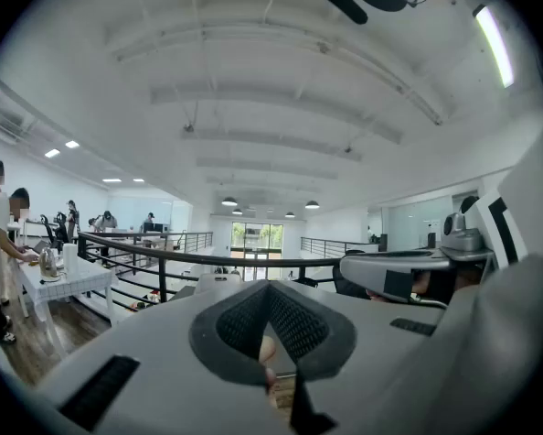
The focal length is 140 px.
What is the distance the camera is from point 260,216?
25.189ft

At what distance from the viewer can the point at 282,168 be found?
16.138ft

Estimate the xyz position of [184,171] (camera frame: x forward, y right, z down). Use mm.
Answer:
(3816, -2786, -1452)

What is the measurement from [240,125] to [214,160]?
2043 millimetres

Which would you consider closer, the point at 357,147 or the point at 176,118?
the point at 176,118

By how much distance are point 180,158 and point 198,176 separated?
4.727 feet

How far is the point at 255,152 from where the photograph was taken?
4.084m

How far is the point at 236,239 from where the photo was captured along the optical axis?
7633 mm

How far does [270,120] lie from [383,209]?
17.186 ft

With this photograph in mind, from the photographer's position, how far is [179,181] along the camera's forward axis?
12.026 feet

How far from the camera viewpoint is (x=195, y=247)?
5431 mm

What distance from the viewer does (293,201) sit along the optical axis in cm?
750.8

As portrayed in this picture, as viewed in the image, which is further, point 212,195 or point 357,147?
point 212,195

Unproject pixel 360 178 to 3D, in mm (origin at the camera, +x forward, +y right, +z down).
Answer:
(4875, 3568, -1542)

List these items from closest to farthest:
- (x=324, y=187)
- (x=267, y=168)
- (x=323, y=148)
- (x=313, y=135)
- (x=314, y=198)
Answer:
(x=313, y=135), (x=323, y=148), (x=267, y=168), (x=324, y=187), (x=314, y=198)

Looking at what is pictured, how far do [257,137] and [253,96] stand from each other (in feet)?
4.712

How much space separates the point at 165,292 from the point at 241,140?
11.831ft

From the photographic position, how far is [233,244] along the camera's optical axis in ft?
24.899

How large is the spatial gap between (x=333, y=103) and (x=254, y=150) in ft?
8.468

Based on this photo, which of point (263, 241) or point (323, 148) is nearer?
point (323, 148)

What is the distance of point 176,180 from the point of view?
11.541 ft

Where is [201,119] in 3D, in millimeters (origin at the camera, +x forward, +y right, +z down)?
(2571, -1620, -2280)

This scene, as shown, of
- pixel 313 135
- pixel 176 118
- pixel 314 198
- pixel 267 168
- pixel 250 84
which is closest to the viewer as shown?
pixel 250 84
